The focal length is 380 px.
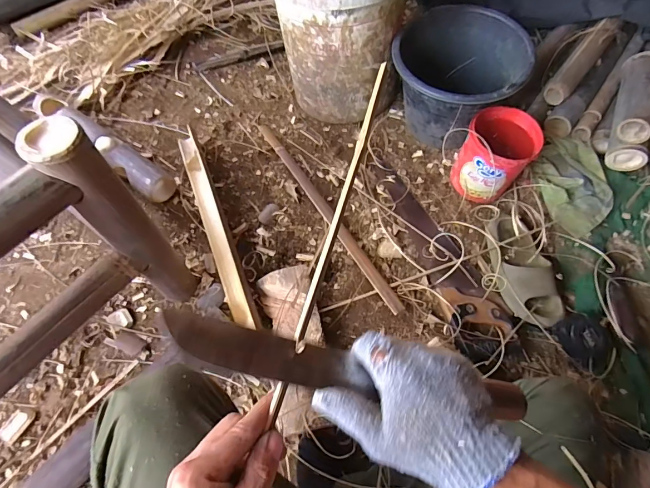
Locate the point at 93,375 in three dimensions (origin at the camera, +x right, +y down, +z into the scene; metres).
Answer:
(-0.418, 0.240, 0.707)

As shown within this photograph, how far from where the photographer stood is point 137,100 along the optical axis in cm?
104.2

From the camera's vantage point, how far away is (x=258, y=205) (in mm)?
868

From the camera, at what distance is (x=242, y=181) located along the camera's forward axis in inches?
35.51

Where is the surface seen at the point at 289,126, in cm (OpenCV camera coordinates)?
(-8.9, -29.6, 97.9)

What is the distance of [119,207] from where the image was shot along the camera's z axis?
0.52 m

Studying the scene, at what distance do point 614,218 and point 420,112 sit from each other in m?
0.48

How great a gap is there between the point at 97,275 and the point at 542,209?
86.3 centimetres

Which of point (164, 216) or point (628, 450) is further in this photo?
point (164, 216)

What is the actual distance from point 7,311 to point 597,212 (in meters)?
1.23

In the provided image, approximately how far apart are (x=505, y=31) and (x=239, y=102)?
655mm

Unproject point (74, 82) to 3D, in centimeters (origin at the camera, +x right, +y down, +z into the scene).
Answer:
(-63.2, -40.8, 100.9)

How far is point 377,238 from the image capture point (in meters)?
0.82

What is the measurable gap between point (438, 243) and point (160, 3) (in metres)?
0.98

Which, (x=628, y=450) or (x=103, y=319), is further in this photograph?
(x=103, y=319)

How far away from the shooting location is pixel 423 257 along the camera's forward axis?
788 millimetres

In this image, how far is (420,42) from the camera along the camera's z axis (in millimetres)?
891

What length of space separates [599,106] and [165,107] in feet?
3.54

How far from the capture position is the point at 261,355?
0.932ft

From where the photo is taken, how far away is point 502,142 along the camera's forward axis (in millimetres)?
772

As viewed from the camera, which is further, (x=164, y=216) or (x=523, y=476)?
(x=164, y=216)

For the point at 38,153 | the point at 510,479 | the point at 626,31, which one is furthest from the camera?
the point at 626,31

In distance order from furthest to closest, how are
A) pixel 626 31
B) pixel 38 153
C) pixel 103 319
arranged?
pixel 626 31 → pixel 103 319 → pixel 38 153
